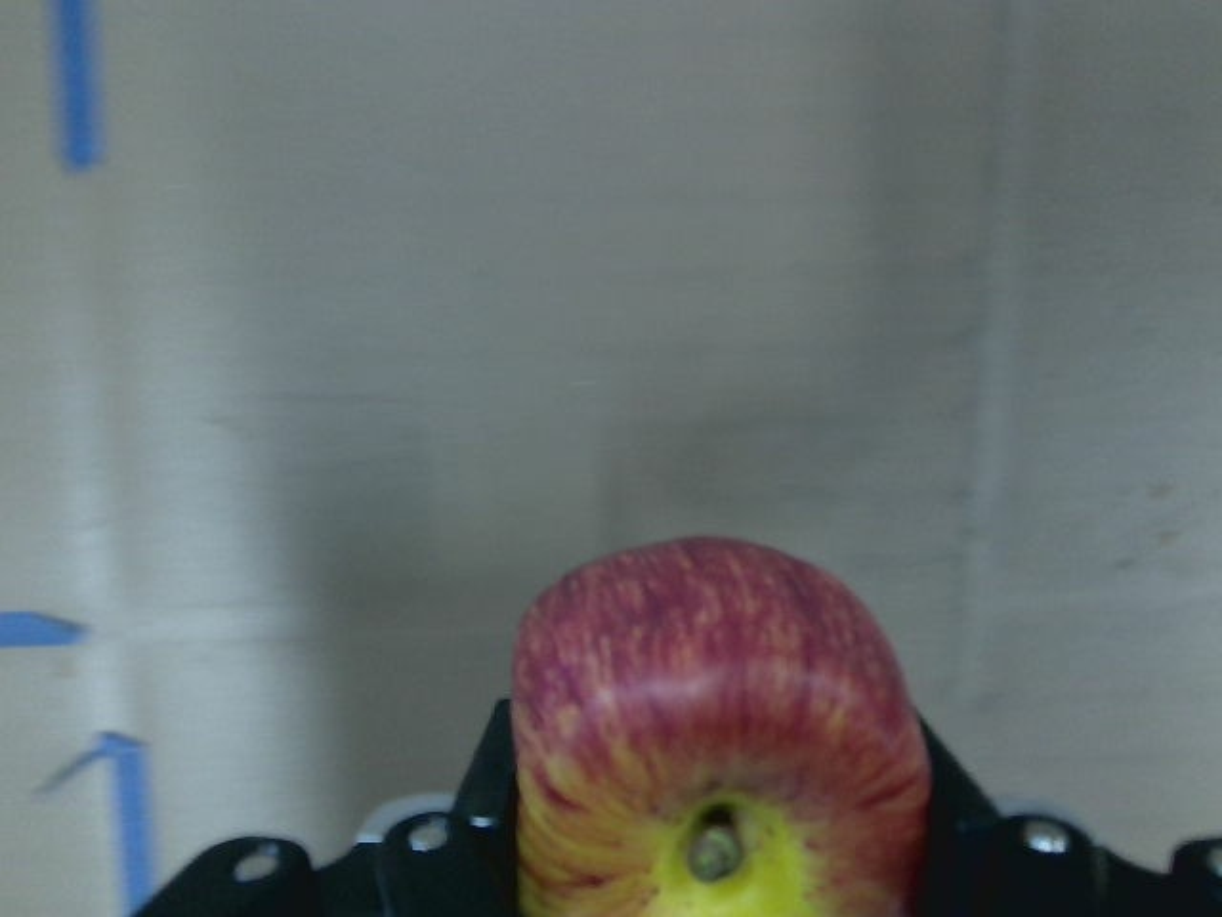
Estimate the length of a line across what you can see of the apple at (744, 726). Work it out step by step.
Physical size: about 5.5 cm
Endpoints: (512, 726), (919, 726)
Size in the image = 919 - 512 = 407 px
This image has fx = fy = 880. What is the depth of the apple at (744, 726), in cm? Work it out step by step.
Depth = focal length * physical size / size in the image = 880 * 5.5 / 407 = 11.9 cm
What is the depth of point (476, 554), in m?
0.23
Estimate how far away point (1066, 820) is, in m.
0.12
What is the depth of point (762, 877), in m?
0.12
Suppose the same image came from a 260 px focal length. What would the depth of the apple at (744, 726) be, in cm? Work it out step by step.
Depth = focal length * physical size / size in the image = 260 * 5.5 / 407 = 3.5 cm
